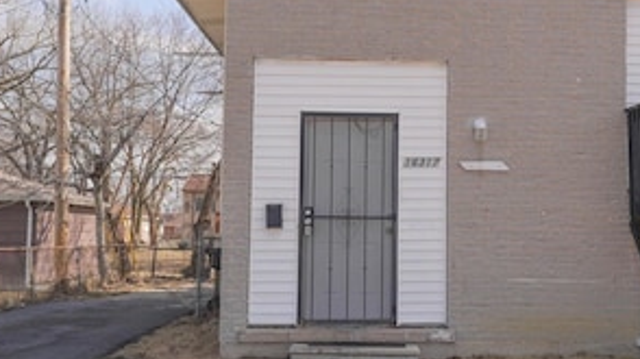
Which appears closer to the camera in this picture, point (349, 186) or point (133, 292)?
point (349, 186)

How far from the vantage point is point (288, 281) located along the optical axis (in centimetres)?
842

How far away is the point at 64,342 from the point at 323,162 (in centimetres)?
421

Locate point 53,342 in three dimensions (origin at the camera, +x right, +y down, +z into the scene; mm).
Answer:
(-3040, 1876, 10785)

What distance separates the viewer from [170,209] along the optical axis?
5821 centimetres

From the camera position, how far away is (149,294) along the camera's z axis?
20125 mm

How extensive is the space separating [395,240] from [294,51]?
6.61ft

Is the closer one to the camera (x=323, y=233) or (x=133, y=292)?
(x=323, y=233)

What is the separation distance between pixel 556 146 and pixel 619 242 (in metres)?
1.09

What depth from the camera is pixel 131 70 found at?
27917mm

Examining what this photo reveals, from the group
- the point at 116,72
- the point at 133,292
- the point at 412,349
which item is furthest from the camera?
the point at 116,72

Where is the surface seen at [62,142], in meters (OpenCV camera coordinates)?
(-5.16, -0.76, 18.79)

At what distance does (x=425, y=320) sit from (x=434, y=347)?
27cm

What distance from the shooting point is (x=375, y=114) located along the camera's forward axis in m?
8.48

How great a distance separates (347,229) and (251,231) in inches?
35.5

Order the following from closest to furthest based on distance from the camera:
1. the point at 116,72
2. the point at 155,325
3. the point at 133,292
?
the point at 155,325 < the point at 133,292 < the point at 116,72

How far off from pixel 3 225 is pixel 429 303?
17.2 m

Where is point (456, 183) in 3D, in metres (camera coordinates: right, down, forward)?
(1.28, 0.04, 8.36)

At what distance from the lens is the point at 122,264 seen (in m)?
25.2

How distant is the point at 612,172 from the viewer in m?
8.30

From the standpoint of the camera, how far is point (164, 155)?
1186 inches

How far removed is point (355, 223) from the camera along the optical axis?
8.59m
